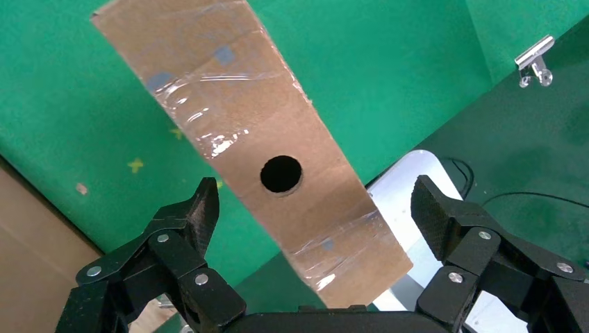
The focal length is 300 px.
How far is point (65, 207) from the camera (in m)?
0.33
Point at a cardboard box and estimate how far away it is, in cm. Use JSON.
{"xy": [195, 46], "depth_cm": 11.4}
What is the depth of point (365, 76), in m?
0.40
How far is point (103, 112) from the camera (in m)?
0.31
